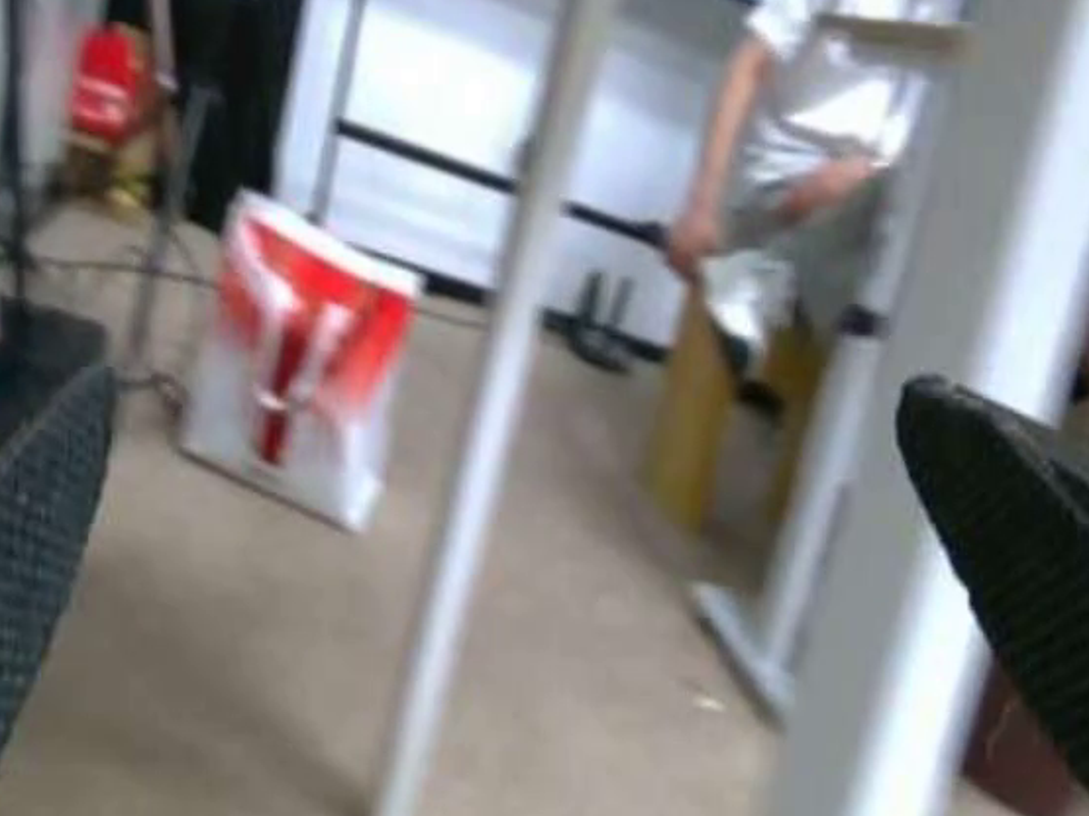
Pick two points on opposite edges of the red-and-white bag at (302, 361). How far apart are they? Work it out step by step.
Physical size ≈ 29.3 cm
Edges: (206, 341), (395, 381)
Size in pixels = √((395 - 206)² + (381 - 341)²) = 193 px
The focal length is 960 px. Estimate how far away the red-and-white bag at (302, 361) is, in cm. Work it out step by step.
Depth = focal length × physical size / size in pixels = 960 × 29.3 / 193 = 145.7 cm
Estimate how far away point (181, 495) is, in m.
1.403
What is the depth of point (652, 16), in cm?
305.8
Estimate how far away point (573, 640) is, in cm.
142.9
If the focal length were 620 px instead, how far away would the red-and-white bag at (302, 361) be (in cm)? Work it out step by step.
Depth = focal length × physical size / size in pixels = 620 × 29.3 / 193 = 94.1 cm
